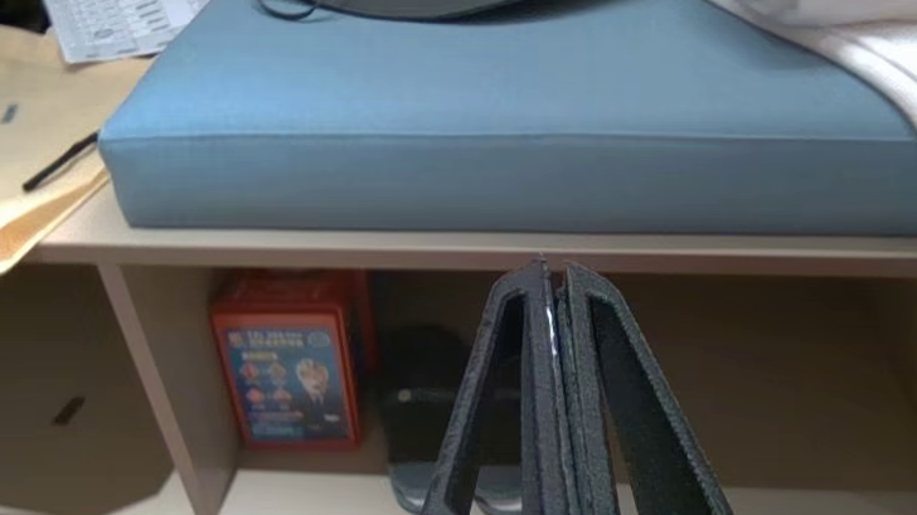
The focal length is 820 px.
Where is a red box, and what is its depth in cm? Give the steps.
Location: (280, 314)
Edge pixels: (222, 363), (352, 359)
Size in the image = √((352 - 222)² + (363 - 359)²) = 130 px
Actual size ≈ 13.6 cm
Distance = focal length × actual size / size in the image = 820 × 13.6 / 130 = 85.8 cm
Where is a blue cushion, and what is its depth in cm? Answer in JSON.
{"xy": [598, 110], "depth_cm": 59.5}
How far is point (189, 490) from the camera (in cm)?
81.9
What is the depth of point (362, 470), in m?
0.90
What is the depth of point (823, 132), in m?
0.58
